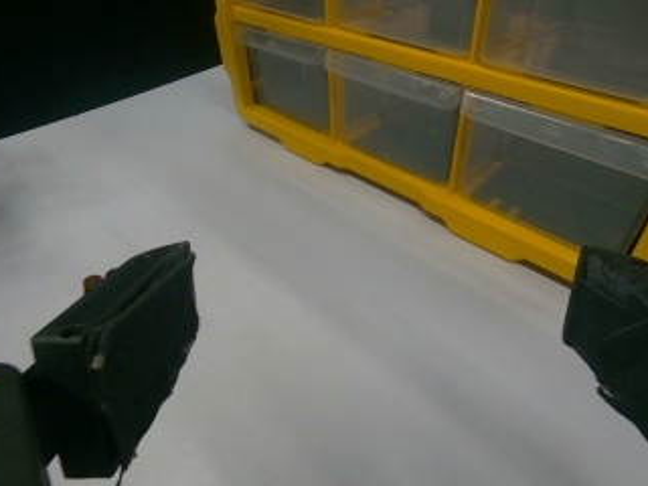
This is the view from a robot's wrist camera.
> Seen from the camera, which is farther off, pixel (237, 418) or pixel (43, 278)? Return JSON.
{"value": "pixel (43, 278)"}
> depth from camera for pixel (335, 49)
Give it in cm. No need to be exact. Return JSON.
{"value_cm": 33}
> Looking at this photo, what's the depth of pixel (424, 310), in cm? No need to be exact. Return JSON.
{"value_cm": 28}
> which is deeper pixel (553, 418) or pixel (150, 290)
Return JSON.
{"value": "pixel (553, 418)"}
> Looking at this photo, what's the depth of pixel (140, 406), in cm? No need to be exact. Return JSON.
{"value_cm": 7}
> Distance from pixel (150, 290) to pixel (424, 310), in cm? No need to be exact. Return JSON.
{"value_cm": 22}
> How much is the distance from pixel (140, 406) to pixel (43, 278), in cm? No need to be exact. Return JSON.
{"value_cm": 30}
